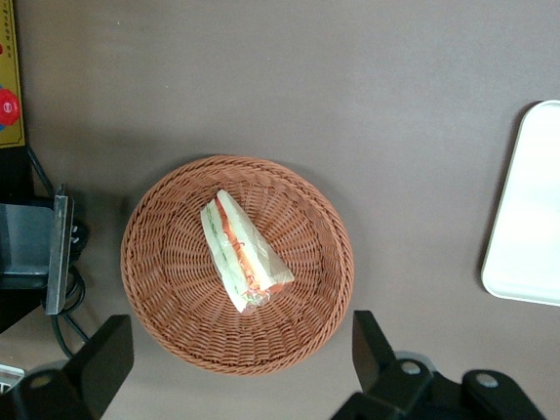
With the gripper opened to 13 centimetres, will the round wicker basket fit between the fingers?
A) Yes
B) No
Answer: B)
